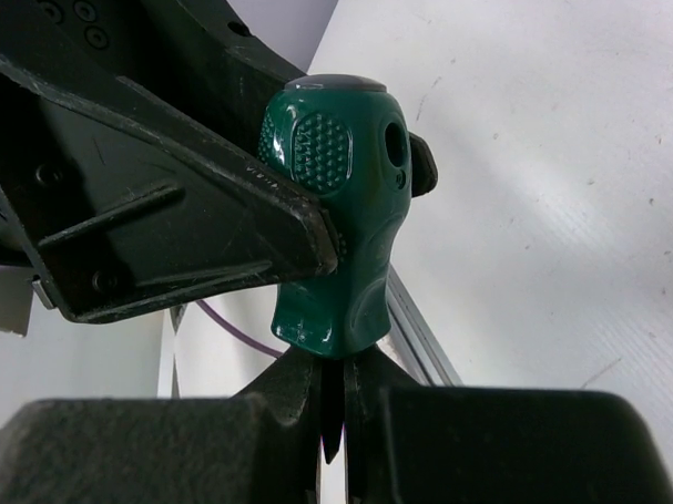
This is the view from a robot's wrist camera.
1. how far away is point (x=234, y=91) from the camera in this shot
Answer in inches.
5.2
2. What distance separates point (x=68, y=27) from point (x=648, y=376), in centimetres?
28.8
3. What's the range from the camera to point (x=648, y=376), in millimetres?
225
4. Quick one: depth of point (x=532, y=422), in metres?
0.033
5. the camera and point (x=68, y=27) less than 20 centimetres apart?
yes
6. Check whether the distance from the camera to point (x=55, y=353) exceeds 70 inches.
no
